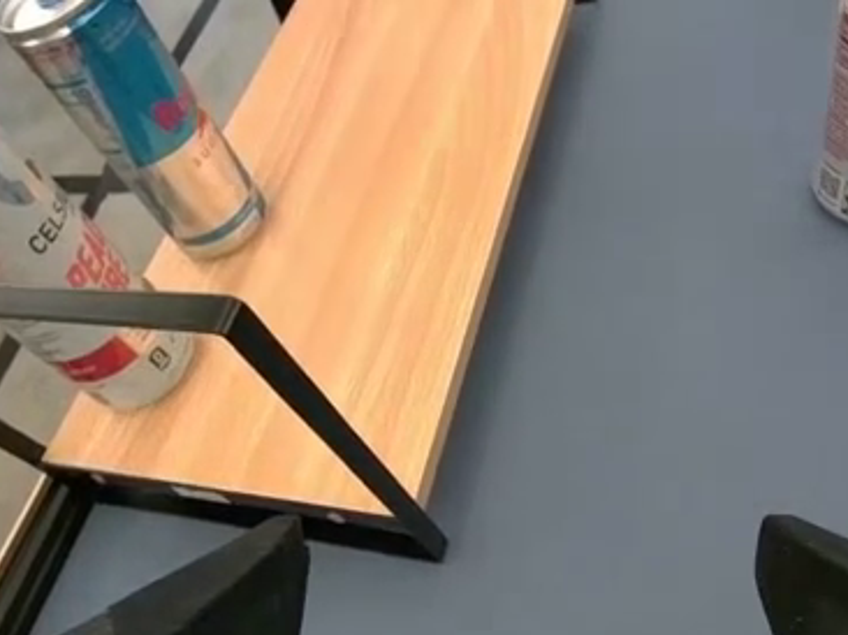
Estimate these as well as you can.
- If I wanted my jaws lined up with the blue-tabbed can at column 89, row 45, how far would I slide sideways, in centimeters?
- 16.1 cm to the left, approximately.
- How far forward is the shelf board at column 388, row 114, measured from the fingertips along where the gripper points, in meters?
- Close to 0.374 m.
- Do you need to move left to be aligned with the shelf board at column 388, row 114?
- yes
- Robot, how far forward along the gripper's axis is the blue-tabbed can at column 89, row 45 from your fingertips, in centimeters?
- Around 23.5 cm to go.
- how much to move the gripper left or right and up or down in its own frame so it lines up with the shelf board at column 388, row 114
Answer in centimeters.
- The gripper should go 5.5 cm to the left and 7.6 cm up.
